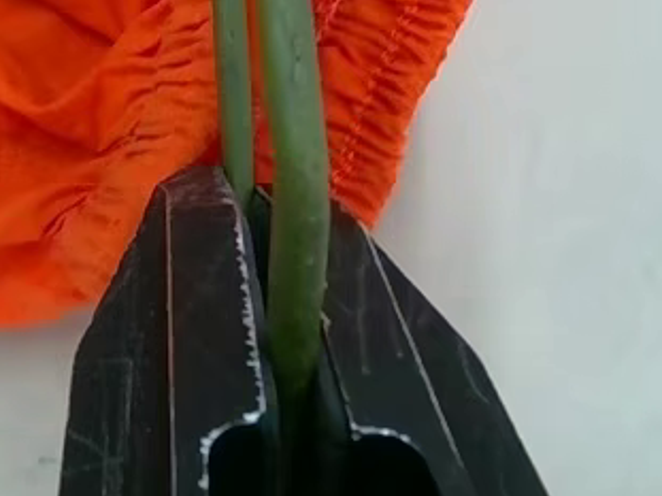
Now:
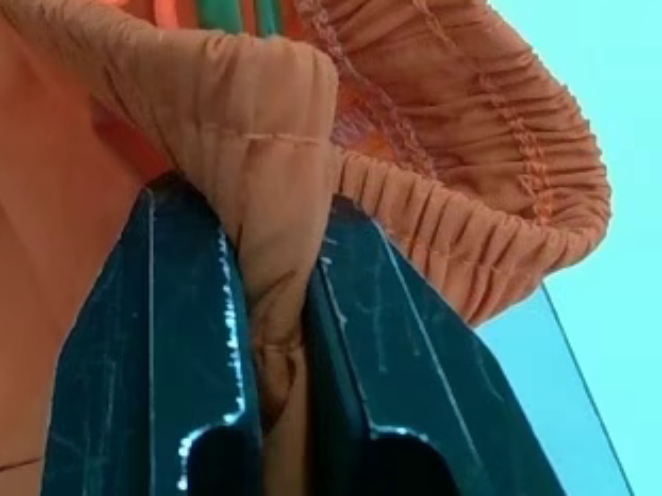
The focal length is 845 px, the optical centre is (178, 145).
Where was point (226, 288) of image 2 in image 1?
on the gripper
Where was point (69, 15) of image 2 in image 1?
moved
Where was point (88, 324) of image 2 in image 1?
on the gripper
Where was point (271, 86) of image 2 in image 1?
moved
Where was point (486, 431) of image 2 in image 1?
on the gripper
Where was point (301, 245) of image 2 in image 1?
moved
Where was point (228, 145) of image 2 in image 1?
moved
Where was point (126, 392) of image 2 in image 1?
on the gripper
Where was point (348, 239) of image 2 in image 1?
on the gripper
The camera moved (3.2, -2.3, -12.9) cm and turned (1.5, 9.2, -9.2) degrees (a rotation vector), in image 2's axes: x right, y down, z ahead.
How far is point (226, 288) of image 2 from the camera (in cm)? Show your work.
Same point in image 1: it moves with the camera, so can't triangulate
Estimated depth ≈ 6.6 cm
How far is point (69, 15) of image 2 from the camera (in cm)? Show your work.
Same point in image 1: it moved, so can't triangulate
Estimated depth ≈ 8.4 cm
